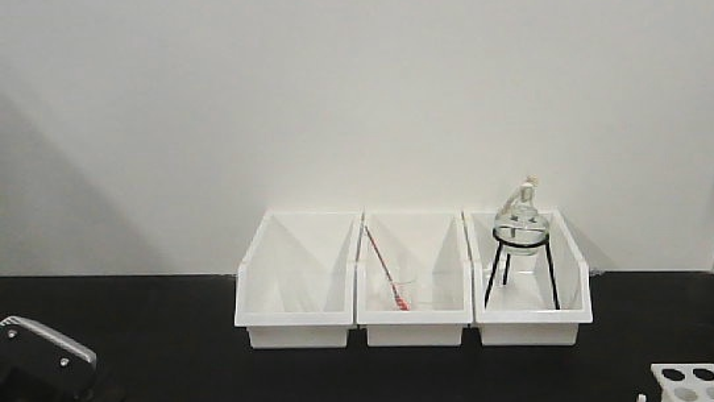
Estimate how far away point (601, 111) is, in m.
0.973
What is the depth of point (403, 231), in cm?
103.9
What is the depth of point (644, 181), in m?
1.030
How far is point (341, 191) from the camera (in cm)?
102.4
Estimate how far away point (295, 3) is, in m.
0.904
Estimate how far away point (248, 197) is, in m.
1.017
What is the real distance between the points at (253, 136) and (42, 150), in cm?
32.3
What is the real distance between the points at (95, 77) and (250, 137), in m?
0.236
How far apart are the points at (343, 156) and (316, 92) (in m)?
0.104
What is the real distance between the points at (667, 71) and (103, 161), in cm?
86.7
